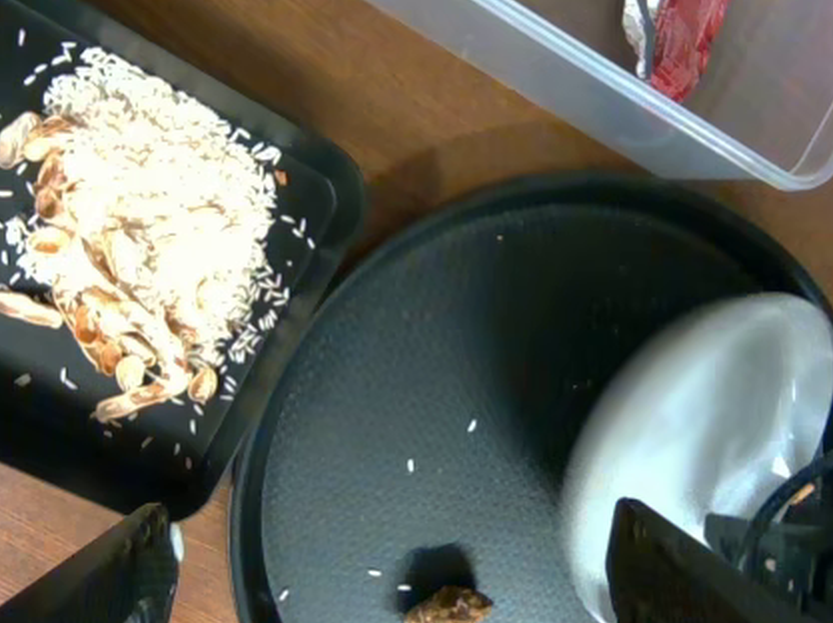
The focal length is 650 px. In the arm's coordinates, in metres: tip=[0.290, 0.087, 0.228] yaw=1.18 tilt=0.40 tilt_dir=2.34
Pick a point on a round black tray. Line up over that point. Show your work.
Round black tray: at (482, 326)
Spot straight below the gripper: (315, 331)
Offset right in the image: about 0.088 m
Offset up in the image: about 0.003 m
Image right, in the arm's axes = (cos(yaw), sin(yaw)) = (cos(1.18), sin(1.18)) = (0.381, 0.925)
Image up, in the arm's axes = (-sin(yaw), cos(yaw)) = (-0.925, 0.381)
Move = offset right * image right + offset up * image up = 0.088 * (0.381, 0.925) + 0.003 * (-0.925, 0.381) = (0.031, 0.083) m
New position = tip + move = (0.290, 0.087) + (0.031, 0.083) = (0.321, 0.170) m
Length of the move = sqrt(0.031^2 + 0.083^2) = 0.089 m
Lined up to begin with (within 0.02 m)? 0.089 >= 0.02, so no
